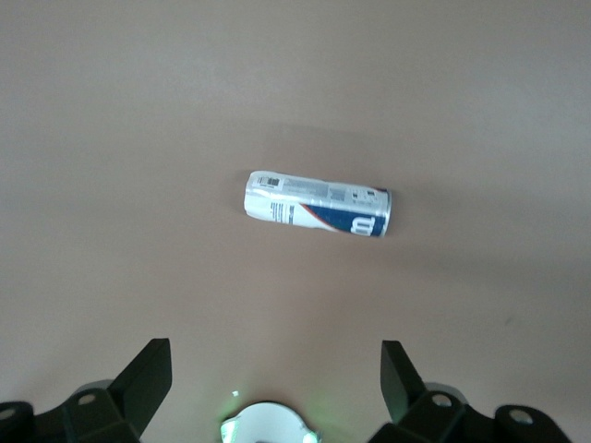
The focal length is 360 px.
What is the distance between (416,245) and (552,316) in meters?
0.268

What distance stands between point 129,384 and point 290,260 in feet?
1.663

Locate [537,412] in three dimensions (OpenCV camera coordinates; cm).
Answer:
(6.6, 5.1, 9.7)

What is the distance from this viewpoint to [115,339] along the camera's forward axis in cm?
69.4

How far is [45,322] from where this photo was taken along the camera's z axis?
2.290 feet

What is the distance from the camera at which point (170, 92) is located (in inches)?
22.11

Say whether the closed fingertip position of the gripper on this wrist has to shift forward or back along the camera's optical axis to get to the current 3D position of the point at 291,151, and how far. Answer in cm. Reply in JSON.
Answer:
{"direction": "forward", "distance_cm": 40.7}

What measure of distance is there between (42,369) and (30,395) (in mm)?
76

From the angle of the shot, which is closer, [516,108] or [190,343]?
[516,108]

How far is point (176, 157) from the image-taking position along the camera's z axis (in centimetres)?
58.9

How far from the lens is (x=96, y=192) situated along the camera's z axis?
61.6cm

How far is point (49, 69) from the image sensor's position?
22.35 inches

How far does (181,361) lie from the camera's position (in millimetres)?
695

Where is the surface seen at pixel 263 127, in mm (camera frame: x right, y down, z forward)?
(-55, -154, 565)

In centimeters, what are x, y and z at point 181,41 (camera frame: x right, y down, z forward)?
(-17.8, -27.9, 54.0)

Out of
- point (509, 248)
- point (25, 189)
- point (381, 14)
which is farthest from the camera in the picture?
point (25, 189)

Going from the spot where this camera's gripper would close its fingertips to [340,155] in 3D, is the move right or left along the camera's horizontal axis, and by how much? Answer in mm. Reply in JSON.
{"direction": "right", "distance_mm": 76}

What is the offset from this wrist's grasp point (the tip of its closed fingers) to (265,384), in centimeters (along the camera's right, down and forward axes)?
(-5.4, 24.7, 52.8)

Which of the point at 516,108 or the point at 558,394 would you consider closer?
the point at 516,108

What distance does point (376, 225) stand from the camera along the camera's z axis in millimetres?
517

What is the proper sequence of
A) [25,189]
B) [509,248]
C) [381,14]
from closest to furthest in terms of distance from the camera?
1. [381,14]
2. [509,248]
3. [25,189]

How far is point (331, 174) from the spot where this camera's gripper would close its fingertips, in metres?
0.440

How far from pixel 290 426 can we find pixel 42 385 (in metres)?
0.524

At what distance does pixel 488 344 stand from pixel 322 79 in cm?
53.5

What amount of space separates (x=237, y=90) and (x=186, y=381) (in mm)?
557

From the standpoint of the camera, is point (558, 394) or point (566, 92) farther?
point (558, 394)

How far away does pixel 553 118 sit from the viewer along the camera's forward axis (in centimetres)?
52.6
